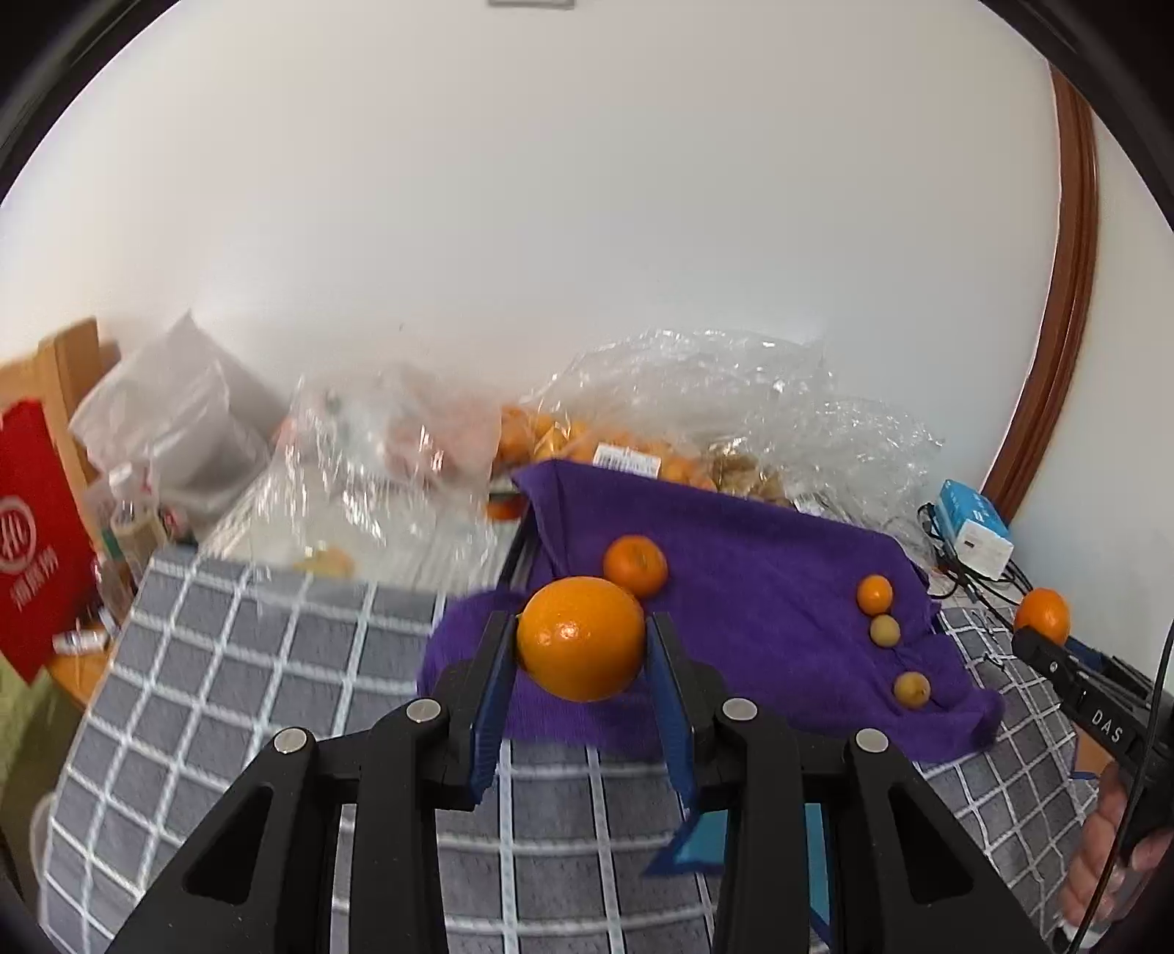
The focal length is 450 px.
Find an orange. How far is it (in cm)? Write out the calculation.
Position in the image: (580, 630)
Endpoints: (516, 639), (644, 639)
Size in pixels = 644 - 516 = 128 px
True size ≈ 3.1 cm
Depth = focal length × true size / size in pixels = 450 × 3.1 / 128 = 10.9 cm
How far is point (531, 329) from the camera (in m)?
0.423
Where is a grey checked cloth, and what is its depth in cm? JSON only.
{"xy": [230, 654], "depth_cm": 18.3}
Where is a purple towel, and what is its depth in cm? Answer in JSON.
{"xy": [760, 594], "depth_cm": 30.5}
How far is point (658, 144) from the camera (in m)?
0.317
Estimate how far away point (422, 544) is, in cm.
27.5
